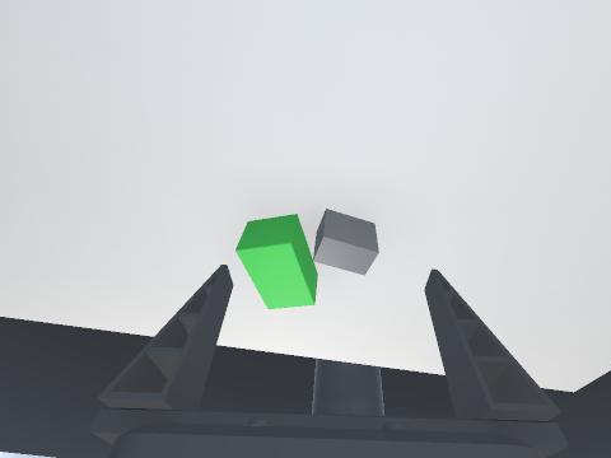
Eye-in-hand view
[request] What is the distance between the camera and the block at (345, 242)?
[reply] 14.6 cm
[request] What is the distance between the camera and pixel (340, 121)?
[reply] 13.3 cm
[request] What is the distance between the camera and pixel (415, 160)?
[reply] 14.0 cm
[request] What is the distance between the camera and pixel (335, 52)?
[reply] 11.6 cm
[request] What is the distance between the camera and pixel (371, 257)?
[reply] 14.9 cm
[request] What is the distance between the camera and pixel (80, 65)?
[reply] 13.2 cm
